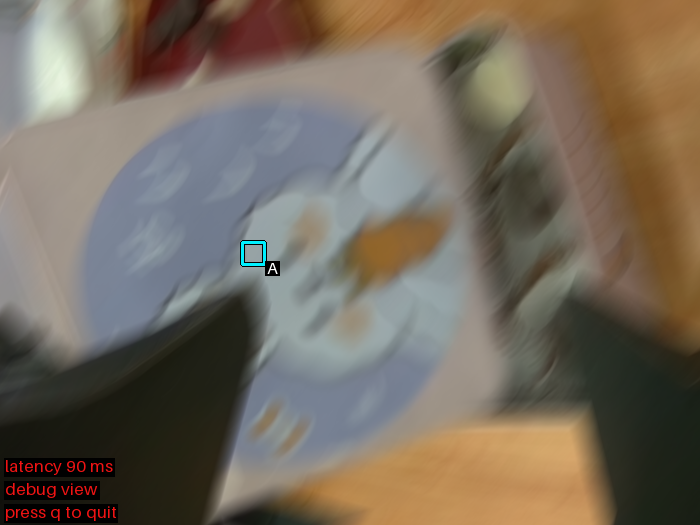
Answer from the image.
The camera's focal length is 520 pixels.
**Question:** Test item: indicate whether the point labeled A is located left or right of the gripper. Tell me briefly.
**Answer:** Confirmed: left.

